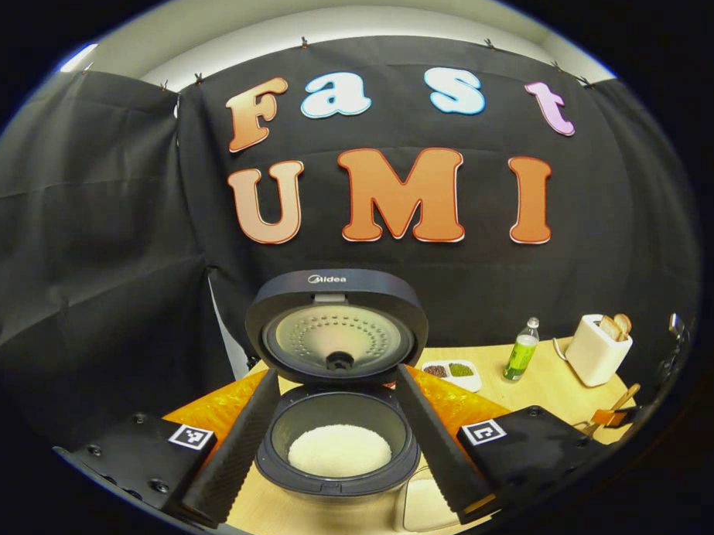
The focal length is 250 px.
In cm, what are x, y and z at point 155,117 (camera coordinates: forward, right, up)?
(59.3, -83.5, 74.7)

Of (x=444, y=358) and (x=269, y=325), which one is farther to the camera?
(x=444, y=358)

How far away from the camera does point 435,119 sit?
589 millimetres

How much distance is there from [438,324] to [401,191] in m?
0.49

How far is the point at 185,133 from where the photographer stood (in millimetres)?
755

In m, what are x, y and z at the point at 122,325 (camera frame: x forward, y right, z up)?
(0.490, -0.724, -0.211)

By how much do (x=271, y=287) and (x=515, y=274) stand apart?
2.322 ft

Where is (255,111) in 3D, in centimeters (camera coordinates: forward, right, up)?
(70.4, -36.3, 67.8)

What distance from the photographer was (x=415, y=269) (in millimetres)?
737

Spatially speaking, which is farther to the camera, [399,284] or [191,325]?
[191,325]

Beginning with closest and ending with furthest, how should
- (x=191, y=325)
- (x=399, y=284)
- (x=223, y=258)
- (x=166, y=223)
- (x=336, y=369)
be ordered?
(x=399, y=284), (x=336, y=369), (x=166, y=223), (x=191, y=325), (x=223, y=258)

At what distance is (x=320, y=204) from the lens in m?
0.76

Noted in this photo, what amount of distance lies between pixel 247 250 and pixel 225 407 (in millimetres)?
936

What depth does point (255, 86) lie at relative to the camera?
672 millimetres

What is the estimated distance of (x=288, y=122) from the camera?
2.287ft

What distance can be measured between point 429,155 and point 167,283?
1.01 meters

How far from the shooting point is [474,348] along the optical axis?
2.356ft

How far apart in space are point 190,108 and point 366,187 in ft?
3.25

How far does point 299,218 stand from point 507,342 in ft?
2.86

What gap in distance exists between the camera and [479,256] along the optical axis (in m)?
0.67

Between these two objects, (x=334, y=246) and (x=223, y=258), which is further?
(x=223, y=258)

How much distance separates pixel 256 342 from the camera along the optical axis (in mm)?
300

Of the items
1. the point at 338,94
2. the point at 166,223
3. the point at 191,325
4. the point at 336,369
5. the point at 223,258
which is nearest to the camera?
the point at 336,369
